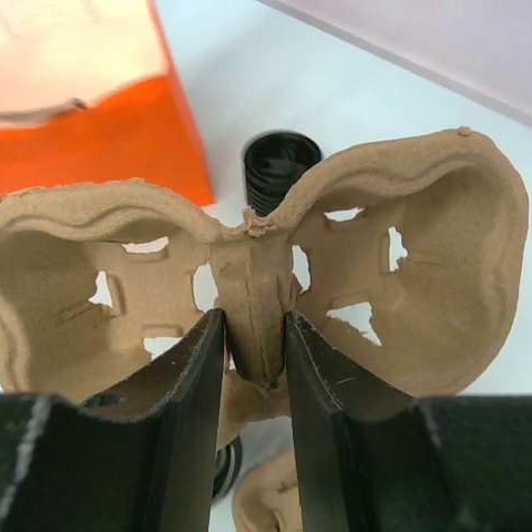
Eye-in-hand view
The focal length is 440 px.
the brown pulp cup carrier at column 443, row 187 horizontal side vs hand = right
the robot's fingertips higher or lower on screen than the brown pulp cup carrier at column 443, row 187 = lower
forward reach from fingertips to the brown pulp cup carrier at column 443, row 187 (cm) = 4.5
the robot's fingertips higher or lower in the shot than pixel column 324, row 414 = higher
